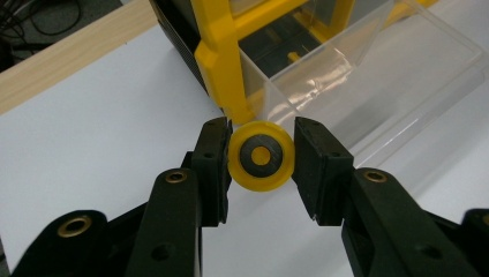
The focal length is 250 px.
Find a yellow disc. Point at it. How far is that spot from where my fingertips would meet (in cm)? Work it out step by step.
Where the fingertips would meet: pixel (266, 143), depth ≈ 11.2 cm
Yellow disc: pixel (262, 152), depth ≈ 9.5 cm
Forward = object depth − fingertip depth = 9.5 − 11.2 = -1.7 cm
Right of the fingertips ≈ -0.3 cm
Down from the fingertips ≈ 0.3 cm
Total distance = √(forward² + right² + down²) = √((-1.7)² + (-0.3)² + 0.3²) = 1.8 cm
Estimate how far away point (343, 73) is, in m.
0.26
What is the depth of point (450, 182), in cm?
22.0
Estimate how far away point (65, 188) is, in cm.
24.6
